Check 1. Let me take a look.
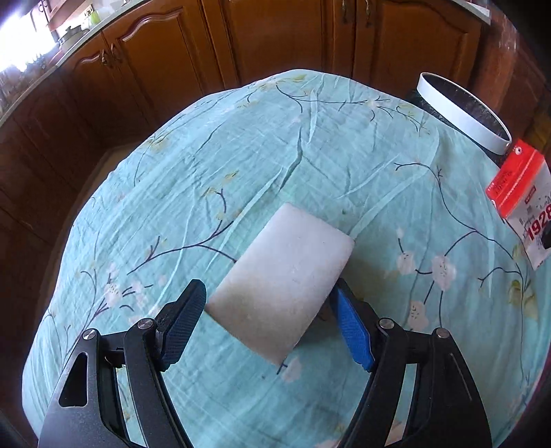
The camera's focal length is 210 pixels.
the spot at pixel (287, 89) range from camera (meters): 0.240
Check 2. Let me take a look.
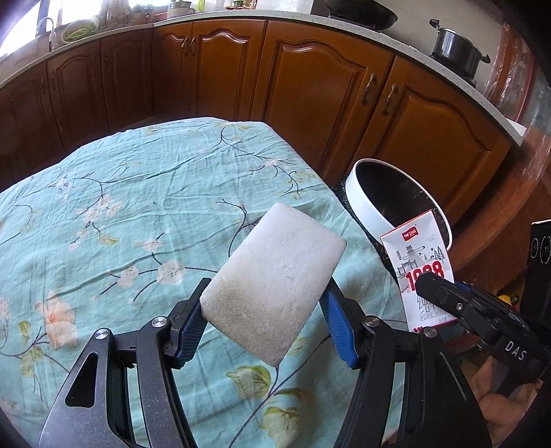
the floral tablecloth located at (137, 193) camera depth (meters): 0.226
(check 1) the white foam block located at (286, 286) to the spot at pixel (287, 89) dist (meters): 0.254
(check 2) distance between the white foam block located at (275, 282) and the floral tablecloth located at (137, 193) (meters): 0.217
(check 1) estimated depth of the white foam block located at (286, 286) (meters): 0.100
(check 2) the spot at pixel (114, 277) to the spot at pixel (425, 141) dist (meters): 0.765
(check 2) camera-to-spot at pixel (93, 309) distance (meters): 0.131
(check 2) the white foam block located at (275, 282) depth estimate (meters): 0.097
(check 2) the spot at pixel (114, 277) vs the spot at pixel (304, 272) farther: spot at pixel (114, 277)
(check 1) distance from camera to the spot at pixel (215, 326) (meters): 0.120
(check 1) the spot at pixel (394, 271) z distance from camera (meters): 0.122
